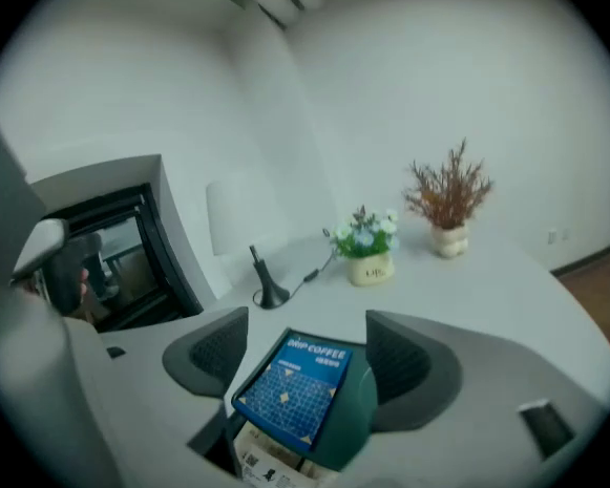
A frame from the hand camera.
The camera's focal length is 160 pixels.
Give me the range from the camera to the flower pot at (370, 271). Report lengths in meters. 0.370
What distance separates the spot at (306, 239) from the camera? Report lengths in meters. 1.002
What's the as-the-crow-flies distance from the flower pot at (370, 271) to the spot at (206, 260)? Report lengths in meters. 0.583
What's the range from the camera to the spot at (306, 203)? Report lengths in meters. 0.912
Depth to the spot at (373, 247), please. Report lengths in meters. 0.348
